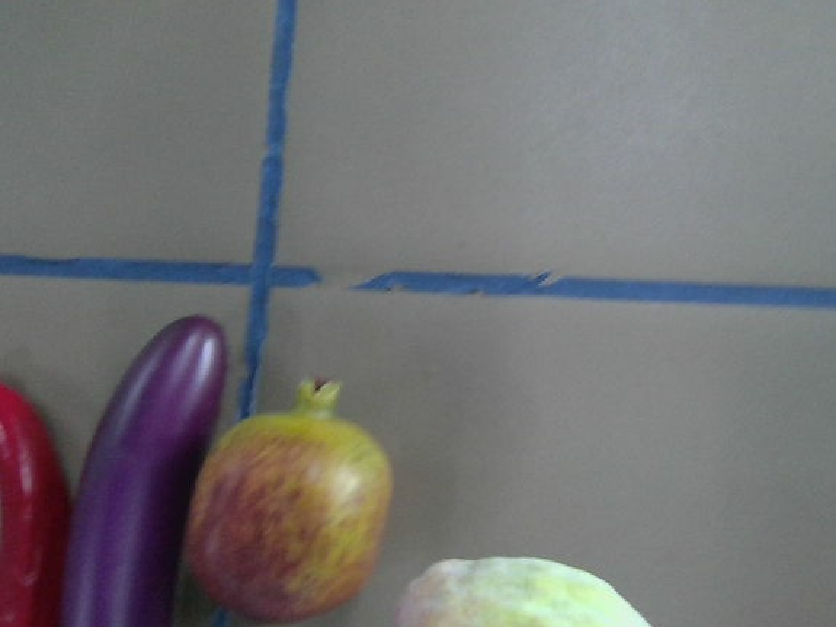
> With fingers that open to 0.036 metres, is the yellow-red fruit at x=292, y=492 too wide for the gripper to close around it? Answer yes or no.
yes
> left or right: which way does the yellow-red fruit at x=292, y=492 go to reach the eggplant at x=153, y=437?
left
